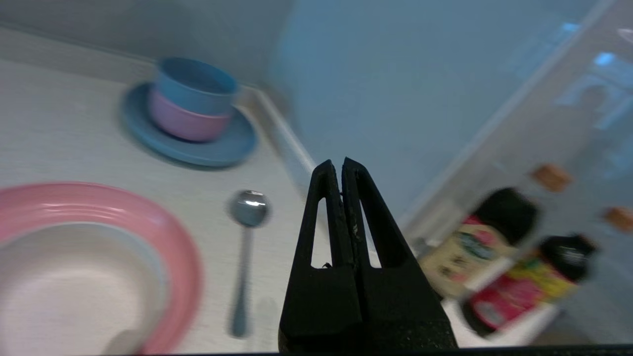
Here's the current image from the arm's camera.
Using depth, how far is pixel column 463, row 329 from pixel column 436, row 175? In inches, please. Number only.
9
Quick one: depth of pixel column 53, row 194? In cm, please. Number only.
29
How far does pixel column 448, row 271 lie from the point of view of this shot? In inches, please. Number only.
16
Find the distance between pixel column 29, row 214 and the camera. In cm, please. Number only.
28
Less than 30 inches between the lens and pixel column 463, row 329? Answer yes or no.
yes
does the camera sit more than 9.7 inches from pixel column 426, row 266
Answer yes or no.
yes
